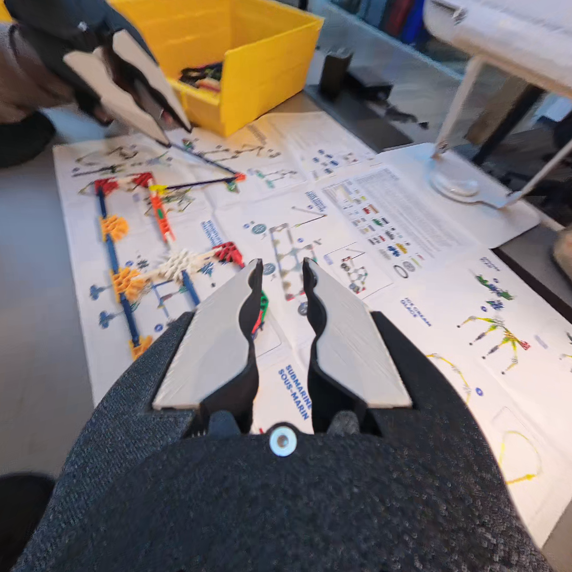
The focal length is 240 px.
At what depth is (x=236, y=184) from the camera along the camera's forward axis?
0.316 m

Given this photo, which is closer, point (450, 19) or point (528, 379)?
point (528, 379)

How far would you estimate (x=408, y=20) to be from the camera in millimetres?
3363

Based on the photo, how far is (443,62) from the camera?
10.464ft

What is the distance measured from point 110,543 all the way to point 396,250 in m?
0.311

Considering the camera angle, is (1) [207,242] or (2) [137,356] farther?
(1) [207,242]

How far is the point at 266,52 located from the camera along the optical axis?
338mm

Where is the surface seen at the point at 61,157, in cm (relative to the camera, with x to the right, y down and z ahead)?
(-28.1, -16.1, 30.1)

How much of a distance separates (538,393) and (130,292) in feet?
1.225

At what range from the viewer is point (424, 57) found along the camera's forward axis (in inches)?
126.16

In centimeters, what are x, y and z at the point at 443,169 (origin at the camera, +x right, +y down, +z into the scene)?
(25.3, -18.7, 38.7)

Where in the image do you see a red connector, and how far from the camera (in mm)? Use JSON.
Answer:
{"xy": [229, 249], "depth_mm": 250}

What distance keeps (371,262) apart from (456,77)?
13.689 feet

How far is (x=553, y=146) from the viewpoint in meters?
2.176

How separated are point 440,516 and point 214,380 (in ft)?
0.183

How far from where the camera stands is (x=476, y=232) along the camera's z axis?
1.059ft

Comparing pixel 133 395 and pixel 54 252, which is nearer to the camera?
pixel 133 395

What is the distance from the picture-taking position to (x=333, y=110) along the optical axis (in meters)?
0.467
